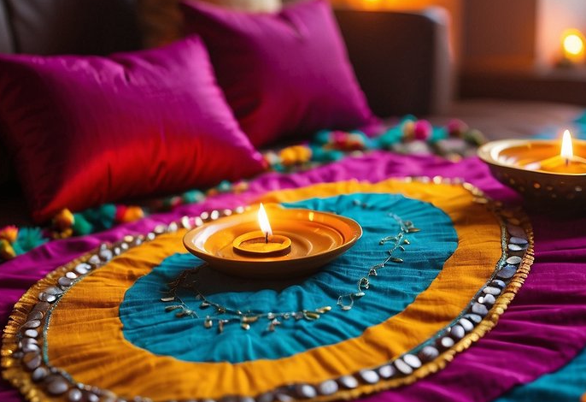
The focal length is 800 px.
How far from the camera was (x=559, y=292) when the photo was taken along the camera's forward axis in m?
0.92

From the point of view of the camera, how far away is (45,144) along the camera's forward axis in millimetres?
1323

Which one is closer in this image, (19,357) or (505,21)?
(19,357)

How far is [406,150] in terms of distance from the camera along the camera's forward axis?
1.68 meters

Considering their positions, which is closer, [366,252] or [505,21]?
[366,252]

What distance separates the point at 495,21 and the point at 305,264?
2.26 metres

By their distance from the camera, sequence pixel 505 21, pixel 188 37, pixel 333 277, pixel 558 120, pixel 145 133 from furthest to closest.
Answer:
pixel 505 21 > pixel 558 120 > pixel 188 37 > pixel 145 133 > pixel 333 277

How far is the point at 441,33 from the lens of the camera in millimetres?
2162

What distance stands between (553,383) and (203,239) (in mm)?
495

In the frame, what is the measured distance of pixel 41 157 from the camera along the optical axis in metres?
1.32

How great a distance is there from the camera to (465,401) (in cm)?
73

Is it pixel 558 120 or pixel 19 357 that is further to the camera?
pixel 558 120

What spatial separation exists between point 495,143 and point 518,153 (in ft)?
0.17

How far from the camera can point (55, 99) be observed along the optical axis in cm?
133

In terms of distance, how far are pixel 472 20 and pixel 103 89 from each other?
79.0 inches

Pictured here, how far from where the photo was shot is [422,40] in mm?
2136

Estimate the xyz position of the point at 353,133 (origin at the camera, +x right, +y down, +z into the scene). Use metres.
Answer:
(0.13, -0.15, 1.79)

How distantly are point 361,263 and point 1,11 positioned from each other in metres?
1.02

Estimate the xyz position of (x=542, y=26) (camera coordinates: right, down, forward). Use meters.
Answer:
(0.90, -0.62, 2.89)

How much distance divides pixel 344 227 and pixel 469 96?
1921 millimetres

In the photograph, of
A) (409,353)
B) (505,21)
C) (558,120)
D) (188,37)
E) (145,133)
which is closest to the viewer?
(409,353)

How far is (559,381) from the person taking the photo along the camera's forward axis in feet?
2.47

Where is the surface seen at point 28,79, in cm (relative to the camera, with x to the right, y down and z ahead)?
(-43, -20, 134)
